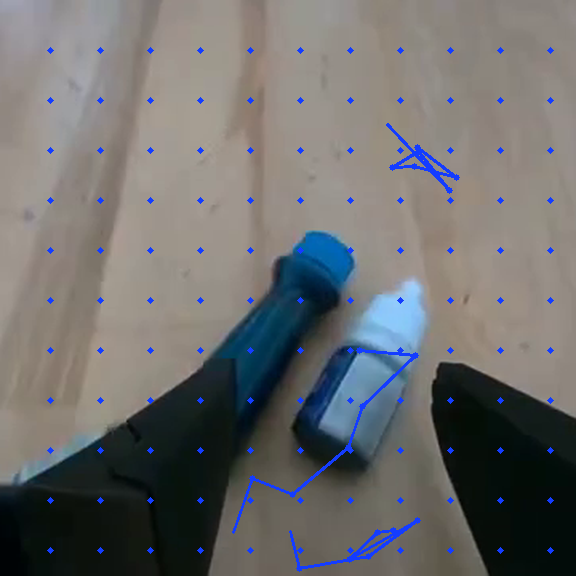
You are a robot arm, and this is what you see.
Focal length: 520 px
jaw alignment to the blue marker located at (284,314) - left by 0.4 inches, then up by 0.1 inches
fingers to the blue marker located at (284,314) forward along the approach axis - 1.1 inches
